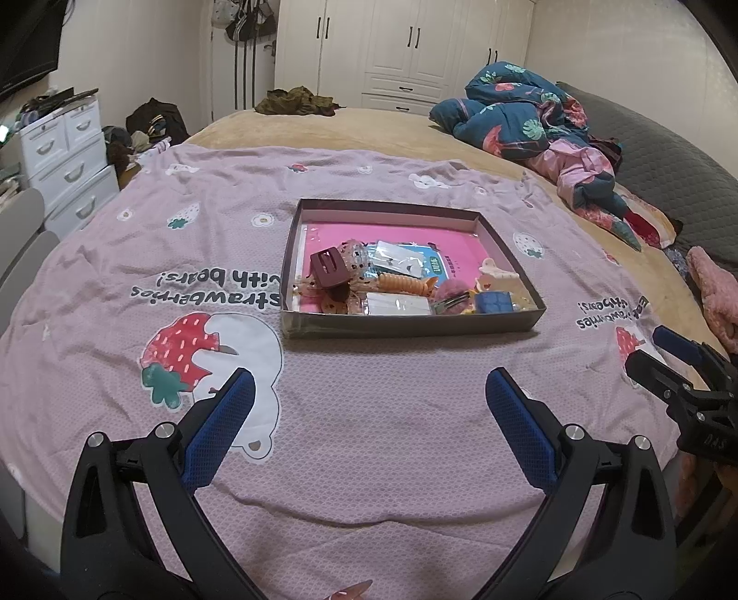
Along the camera's viewing axis, the blue square clip at (494, 303) is 1.0 feet out.
Along the camera's viewing axis, the shallow dark box at (406, 327) is 0.9 feet out.
Between the spot at (312, 141) and the spot at (368, 99), the greater distance from the camera belongs to the spot at (368, 99).
